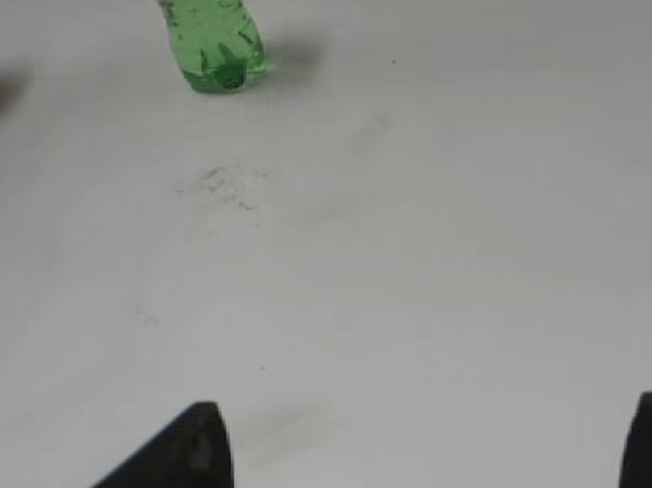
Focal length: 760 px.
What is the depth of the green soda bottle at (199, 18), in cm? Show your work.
Physical span ≈ 5.0 cm
Edge pixels: (169, 29), (243, 4)
Apparent span = √((243 - 169)² + (29 - 4)²) = 78 px
Distance = focal length × physical span / apparent span = 760 × 5.0 / 78 = 48.7 cm
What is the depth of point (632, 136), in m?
0.488
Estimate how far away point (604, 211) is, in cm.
45.3
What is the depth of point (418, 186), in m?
0.473
